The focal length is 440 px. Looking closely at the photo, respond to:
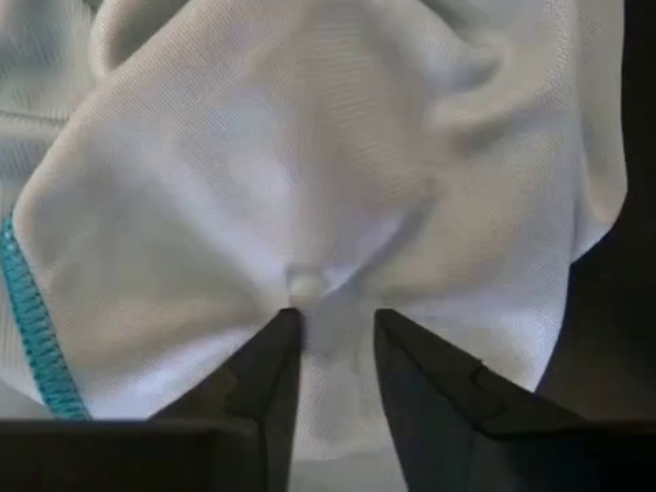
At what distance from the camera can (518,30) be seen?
4.23 inches

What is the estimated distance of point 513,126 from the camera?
112 mm

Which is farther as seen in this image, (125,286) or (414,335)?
(125,286)

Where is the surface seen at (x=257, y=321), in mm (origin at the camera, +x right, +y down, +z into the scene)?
(-19, 20, 116)

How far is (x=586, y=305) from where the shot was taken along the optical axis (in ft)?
0.42

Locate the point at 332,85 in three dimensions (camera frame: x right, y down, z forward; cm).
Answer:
(0.1, -3.8, 10.6)

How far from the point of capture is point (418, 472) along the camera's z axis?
0.260 ft

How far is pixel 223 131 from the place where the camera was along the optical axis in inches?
4.12

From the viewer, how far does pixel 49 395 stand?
11.3cm

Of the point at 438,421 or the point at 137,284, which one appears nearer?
the point at 438,421

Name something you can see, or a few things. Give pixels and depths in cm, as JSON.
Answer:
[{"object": "pale blue-grey towel", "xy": [308, 178], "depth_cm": 10.9}]

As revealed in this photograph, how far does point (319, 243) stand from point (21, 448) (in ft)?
0.28

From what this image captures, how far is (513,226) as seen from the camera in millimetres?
114

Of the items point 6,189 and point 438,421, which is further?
point 6,189

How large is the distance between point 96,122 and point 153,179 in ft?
0.06

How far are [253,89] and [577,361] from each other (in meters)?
0.12

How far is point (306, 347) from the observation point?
118 millimetres

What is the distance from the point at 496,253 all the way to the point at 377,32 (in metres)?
0.06
